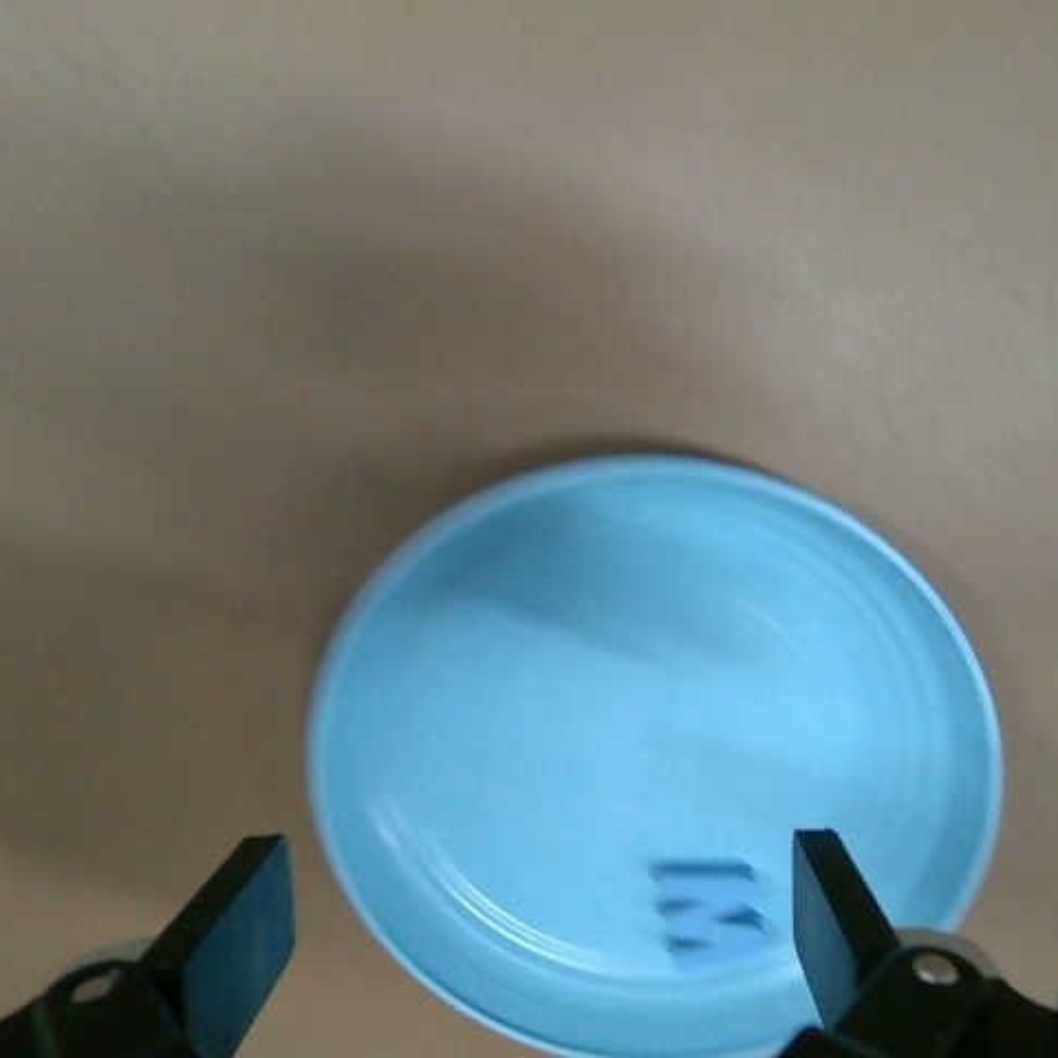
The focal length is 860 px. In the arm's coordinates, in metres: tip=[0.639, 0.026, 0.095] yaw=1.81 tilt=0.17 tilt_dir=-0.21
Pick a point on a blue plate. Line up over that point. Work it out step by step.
Blue plate: at (618, 640)
Spot straight below the gripper: (583, 650)
Offset right in the image ≈ 0.010 m
Offset up in the image ≈ 0.003 m
Image right, in the arm's axes = (cos(yaw), sin(yaw)) = (cos(1.81), sin(1.81)) = (-0.237, 0.972)
Image up, in the arm's axes = (-sin(yaw), cos(yaw)) = (-0.972, -0.237)
Move = offset right × image right + offset up × image up = 0.010 × (-0.237, 0.972) + 0.003 × (-0.972, -0.237) = (-0.005, 0.009) m
New position = tip + move = (0.639, 0.026) + (-0.005, 0.009) = (0.634, 0.035) m
Distance to move = √((-0.005)² + 0.009²) = 0.010 m
Lined up already (within 0.02 m)? 0.010 < 0.02, so yes
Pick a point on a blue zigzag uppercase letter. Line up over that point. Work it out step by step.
Blue zigzag uppercase letter: at (702, 907)
Spot straight below the gripper: (583, 650)
Offset right in the image ≈ 0.037 m
Offset up in the image ≈ -0.086 m
Image right, in the arm's axes = (cos(yaw), sin(yaw)) = (cos(1.81), sin(1.81)) = (-0.237, 0.972)
Image up, in the arm's axes = (-sin(yaw), cos(yaw)) = (-0.972, -0.237)
Move = offset right × image right + offset up × image up = 0.037 × (-0.237, 0.972) + (-0.086) × (-0.972, -0.237) = (0.075, 0.056) m
New position = tip + move = (0.639, 0.026) + (0.075, 0.056) = (0.714, 0.082) m
Distance to move = √(0.075² + 0.056²) = 0.094 m
Lined up already (within 0.02 m)? 0.094 ≥ 0.02, so no
